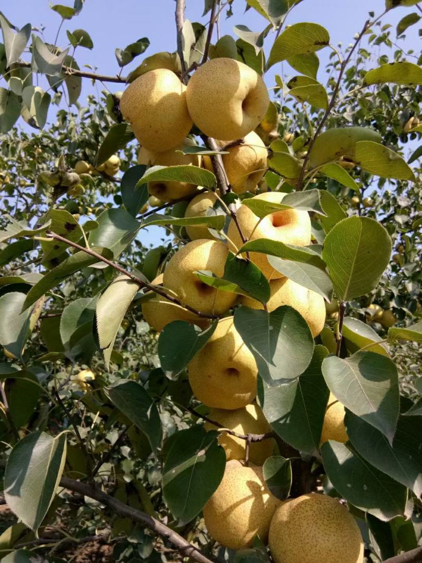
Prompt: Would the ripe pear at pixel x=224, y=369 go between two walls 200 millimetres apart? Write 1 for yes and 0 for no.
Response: 1

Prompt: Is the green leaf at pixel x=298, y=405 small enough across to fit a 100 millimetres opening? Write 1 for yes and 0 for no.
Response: 1

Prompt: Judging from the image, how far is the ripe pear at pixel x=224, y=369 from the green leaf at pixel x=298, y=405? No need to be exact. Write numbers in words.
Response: Ninety-eight millimetres

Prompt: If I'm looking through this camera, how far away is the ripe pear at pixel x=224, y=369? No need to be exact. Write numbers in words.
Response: Seven hundred twenty-three millimetres

